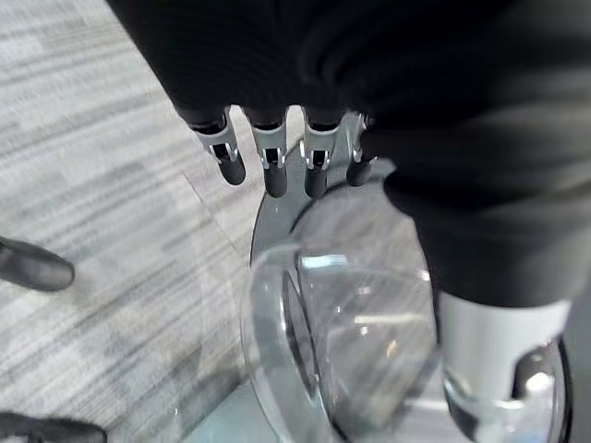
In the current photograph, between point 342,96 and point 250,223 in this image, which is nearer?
point 342,96

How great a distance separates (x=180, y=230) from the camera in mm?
562

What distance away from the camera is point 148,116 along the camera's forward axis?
53.9cm

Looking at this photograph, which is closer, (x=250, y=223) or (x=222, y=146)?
(x=222, y=146)

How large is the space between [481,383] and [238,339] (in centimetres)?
61.2

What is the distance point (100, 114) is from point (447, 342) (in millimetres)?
621

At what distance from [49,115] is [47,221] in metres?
0.17

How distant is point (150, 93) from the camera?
0.54 meters

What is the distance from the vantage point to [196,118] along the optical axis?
0.12 m

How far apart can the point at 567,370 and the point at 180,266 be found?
21.81 inches

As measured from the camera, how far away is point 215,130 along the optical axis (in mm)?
135

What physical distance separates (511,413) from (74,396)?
2.034 feet

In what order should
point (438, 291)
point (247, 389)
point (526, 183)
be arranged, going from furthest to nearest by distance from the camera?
point (247, 389) > point (438, 291) > point (526, 183)

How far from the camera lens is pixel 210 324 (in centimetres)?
58.9

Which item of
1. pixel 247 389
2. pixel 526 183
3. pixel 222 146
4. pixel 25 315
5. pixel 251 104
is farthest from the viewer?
pixel 247 389

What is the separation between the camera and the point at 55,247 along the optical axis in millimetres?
461

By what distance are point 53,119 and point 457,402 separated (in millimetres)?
632

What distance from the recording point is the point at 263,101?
0.266 ft

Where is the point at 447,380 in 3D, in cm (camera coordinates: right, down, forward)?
(3.9, 3.9, 7.8)

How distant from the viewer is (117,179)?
0.51 metres

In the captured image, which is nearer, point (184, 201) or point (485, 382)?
point (485, 382)

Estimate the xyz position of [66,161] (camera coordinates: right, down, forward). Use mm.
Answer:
(-385, -122, 472)

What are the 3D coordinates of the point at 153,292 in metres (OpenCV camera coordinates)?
(-0.274, 0.102, 0.534)
